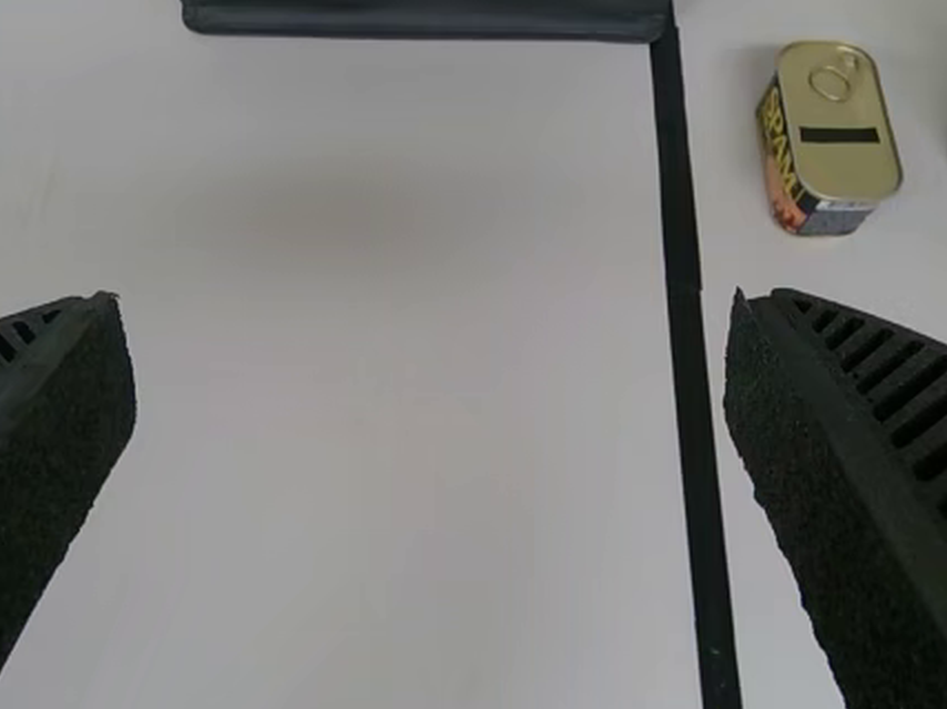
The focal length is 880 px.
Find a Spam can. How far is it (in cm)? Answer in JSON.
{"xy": [823, 118], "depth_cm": 46.9}
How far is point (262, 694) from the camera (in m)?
0.389
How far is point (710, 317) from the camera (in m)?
0.469
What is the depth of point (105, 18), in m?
0.551
